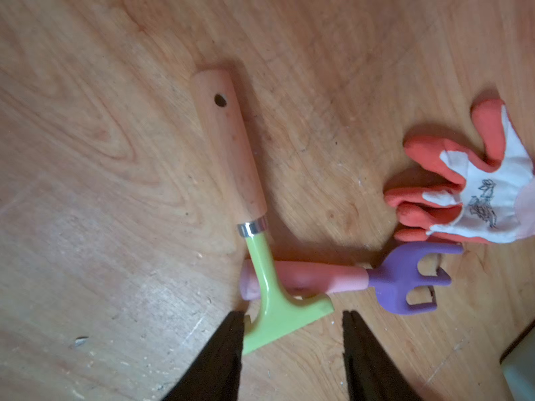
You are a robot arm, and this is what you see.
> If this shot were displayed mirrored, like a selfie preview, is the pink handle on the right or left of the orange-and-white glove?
Right.
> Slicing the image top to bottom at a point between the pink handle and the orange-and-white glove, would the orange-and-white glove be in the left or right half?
Right.
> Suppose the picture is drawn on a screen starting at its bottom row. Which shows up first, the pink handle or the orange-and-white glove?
The pink handle.
